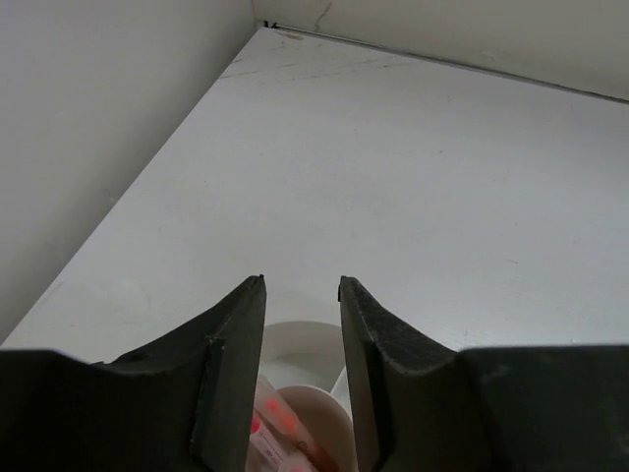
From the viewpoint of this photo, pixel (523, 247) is 362 mm away.
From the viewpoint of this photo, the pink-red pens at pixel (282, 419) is 188 mm away.
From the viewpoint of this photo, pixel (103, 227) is 382 mm away.
